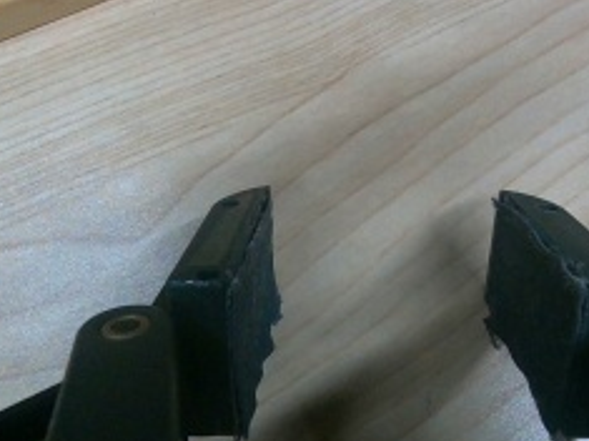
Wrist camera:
[request] Estimate depth: the spot at column 297, row 51. Give it in cm.
[reply] The camera is 12.9 centimetres from the spot at column 297, row 51.
[request] What's the length of the vector from the spot at column 56, row 209 to the spot at column 387, row 18? Give it in cm.
[reply] Roughly 8.8 centimetres in a straight line.
[request] Which one is deeper in the image, the spot at column 434, row 284 or the spot at column 387, row 18?
[reply] Farther: the spot at column 387, row 18
[request] Please report the distance between the lens and the spot at column 166, row 91. Give it in cm.
[reply] 12.7 centimetres from the camera.
[request] Would the spot at column 171, row 259 be more than 20 centimetres from the camera in this shot?
[reply] No.
